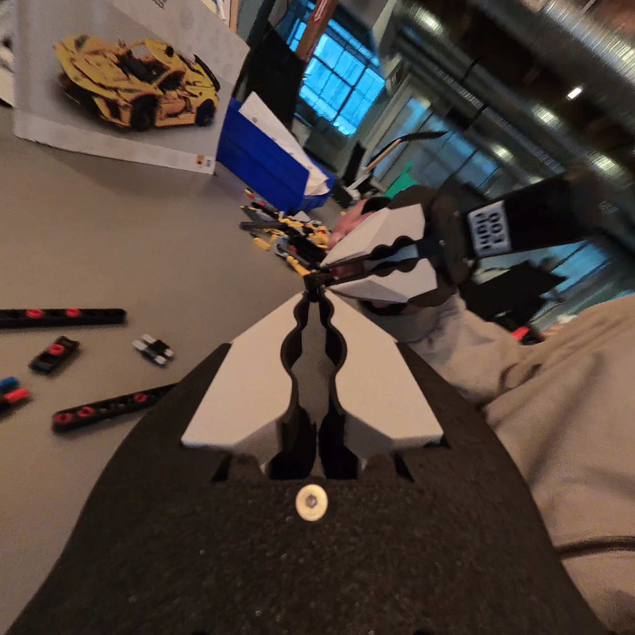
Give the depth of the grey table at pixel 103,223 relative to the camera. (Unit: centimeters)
24.2 centimeters
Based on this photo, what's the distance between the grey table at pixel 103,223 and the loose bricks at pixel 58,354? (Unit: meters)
0.154 meters
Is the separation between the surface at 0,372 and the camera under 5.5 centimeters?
No
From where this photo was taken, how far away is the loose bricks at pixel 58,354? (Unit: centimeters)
14.4 centimeters
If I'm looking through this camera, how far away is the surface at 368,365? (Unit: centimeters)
8.6 centimeters
